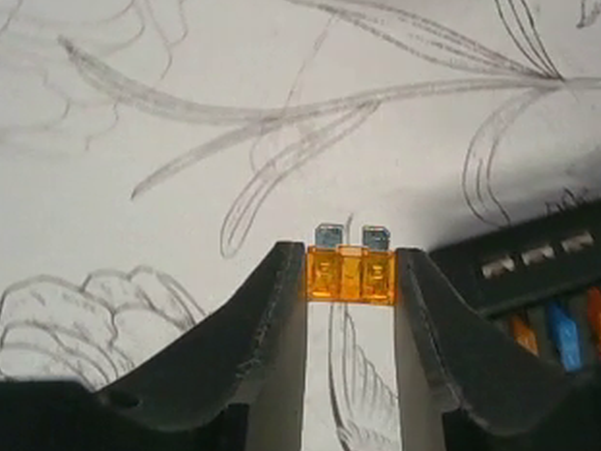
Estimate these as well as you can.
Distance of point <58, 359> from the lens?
9.9 in
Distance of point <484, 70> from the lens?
8.1 in
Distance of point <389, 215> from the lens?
9.1 in
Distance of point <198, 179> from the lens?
8.5 in
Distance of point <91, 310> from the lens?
9.5 in
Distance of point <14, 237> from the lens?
8.7 in
